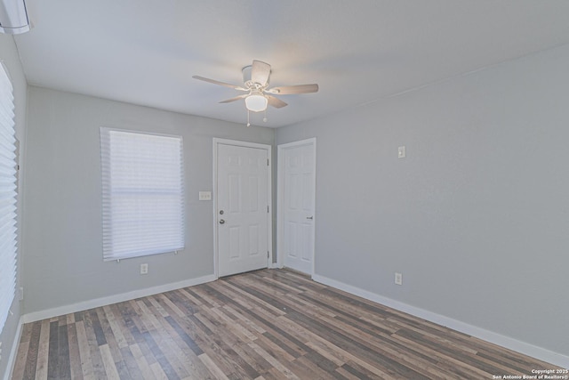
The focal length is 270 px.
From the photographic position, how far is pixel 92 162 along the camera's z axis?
3168mm

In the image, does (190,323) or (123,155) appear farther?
(123,155)

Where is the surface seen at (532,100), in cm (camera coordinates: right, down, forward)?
(200, -72, 221)

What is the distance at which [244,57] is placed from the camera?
7.36ft

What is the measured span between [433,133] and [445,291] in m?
1.59

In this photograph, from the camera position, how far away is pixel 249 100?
2295mm

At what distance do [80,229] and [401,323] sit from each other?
3.61m

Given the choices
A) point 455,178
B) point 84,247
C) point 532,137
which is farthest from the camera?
point 84,247

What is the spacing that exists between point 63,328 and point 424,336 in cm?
346

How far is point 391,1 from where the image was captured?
1.60m

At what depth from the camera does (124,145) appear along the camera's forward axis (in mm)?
3373

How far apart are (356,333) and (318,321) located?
0.41m

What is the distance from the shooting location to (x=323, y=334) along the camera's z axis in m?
2.59

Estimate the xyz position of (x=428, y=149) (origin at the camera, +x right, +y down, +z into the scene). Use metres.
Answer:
(1.50, -0.41, 2.84)

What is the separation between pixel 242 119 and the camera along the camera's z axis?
4188mm

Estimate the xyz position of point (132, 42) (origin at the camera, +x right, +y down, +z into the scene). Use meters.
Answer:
(-1.12, -1.09, 2.02)

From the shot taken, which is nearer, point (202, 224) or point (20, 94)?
point (20, 94)

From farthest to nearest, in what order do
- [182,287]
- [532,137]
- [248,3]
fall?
[182,287] > [532,137] > [248,3]

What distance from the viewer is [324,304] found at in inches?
128

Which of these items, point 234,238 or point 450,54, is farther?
point 234,238

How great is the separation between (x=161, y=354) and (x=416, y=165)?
3009 millimetres

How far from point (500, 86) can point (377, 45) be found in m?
1.21

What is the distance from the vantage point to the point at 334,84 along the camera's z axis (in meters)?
2.81
